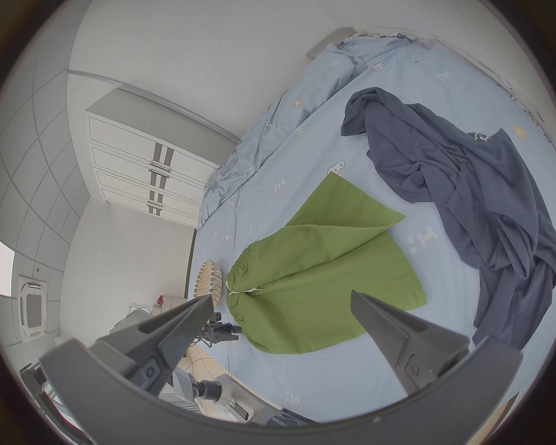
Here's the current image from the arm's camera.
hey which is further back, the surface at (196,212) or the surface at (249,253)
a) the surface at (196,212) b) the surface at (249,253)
a
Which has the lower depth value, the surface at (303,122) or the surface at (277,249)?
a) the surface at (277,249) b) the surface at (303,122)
a
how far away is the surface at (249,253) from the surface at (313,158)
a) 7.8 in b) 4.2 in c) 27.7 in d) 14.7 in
d
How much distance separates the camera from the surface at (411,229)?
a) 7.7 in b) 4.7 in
a
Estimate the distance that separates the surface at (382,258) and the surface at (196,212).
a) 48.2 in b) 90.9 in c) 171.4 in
b
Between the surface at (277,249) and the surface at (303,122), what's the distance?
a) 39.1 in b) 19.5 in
b
